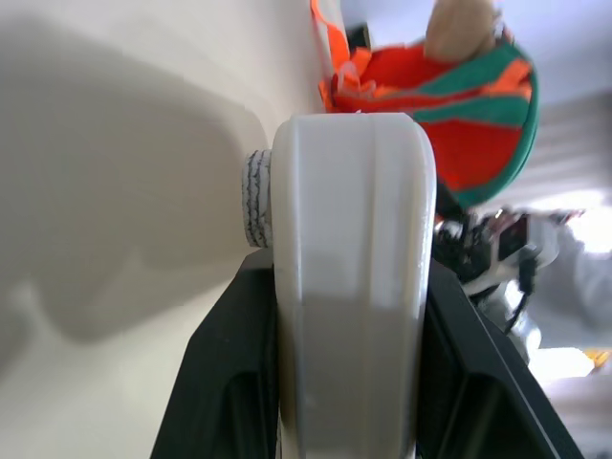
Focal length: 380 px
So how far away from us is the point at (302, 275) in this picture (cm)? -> The camera is 6.2 centimetres from the point at (302, 275).
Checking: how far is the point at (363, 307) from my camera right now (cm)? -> About 6.1 centimetres from the camera.
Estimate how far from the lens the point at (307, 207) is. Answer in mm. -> I'd estimate 62 millimetres.
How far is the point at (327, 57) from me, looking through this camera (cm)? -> It's 46.8 centimetres away.
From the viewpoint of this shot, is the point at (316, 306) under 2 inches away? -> No.
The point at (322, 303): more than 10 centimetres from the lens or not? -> No.
